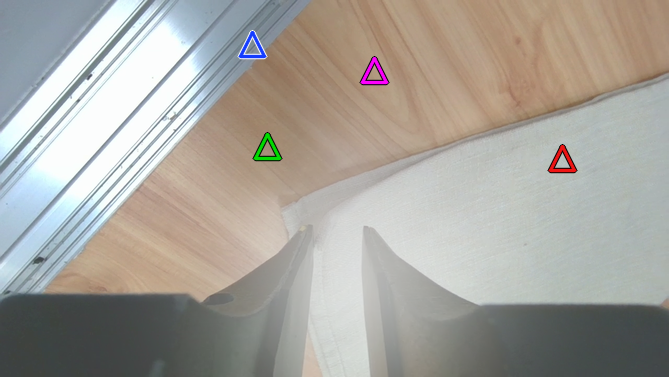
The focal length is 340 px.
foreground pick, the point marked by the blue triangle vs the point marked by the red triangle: The point marked by the blue triangle.
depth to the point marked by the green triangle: 16 cm.
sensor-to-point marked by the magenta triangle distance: 16 cm.
